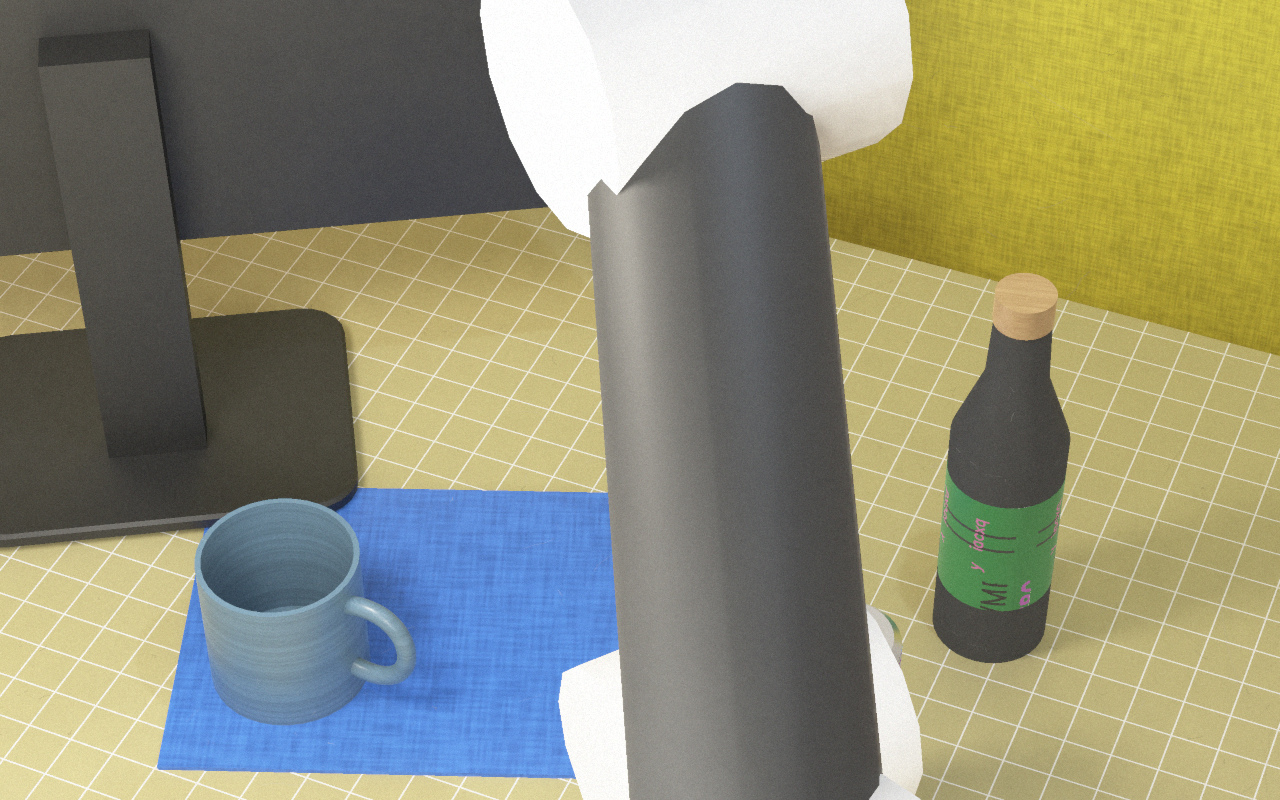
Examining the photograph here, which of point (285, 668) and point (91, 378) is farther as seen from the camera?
point (91, 378)

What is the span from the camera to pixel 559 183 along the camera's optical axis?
3.407 ft

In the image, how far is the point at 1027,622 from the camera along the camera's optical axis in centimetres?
149.3

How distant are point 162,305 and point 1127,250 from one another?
0.621m

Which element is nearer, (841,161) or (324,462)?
(324,462)

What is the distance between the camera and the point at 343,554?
148.4 centimetres

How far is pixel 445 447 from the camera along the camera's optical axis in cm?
163.1

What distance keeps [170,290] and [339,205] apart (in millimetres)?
101

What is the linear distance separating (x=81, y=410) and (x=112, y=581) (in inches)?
5.02

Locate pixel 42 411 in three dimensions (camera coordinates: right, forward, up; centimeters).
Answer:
(-34.1, 163.5, -0.7)

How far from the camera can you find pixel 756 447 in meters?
0.944

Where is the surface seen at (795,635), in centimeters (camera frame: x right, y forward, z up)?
(5.0, 92.4, -7.6)

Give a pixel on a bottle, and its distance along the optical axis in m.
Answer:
[1004, 486], 1.420 m

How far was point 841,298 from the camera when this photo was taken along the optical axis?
5.657 feet

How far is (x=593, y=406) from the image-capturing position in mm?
1655

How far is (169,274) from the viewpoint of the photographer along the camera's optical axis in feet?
4.999

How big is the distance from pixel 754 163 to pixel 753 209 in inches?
0.69

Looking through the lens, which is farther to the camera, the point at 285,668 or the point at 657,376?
the point at 285,668
